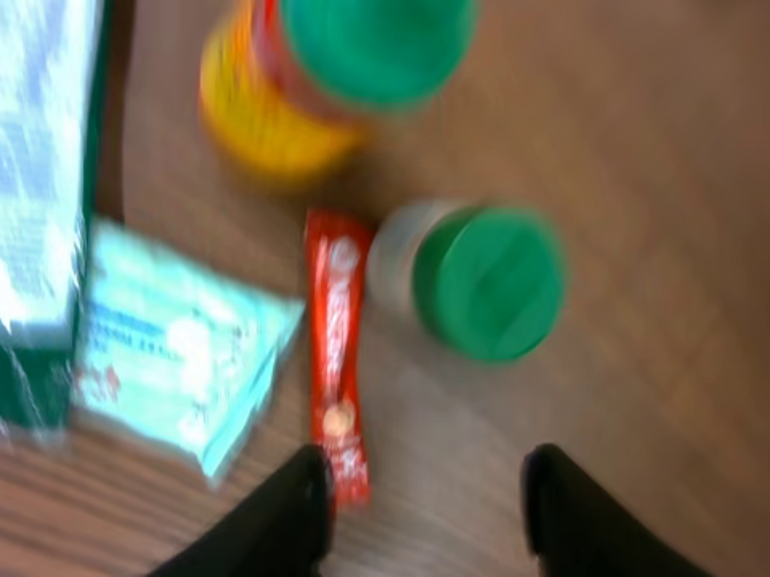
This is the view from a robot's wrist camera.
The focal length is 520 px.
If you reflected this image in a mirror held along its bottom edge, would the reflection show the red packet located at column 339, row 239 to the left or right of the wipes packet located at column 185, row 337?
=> Right
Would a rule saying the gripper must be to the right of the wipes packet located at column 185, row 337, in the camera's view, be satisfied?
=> Yes
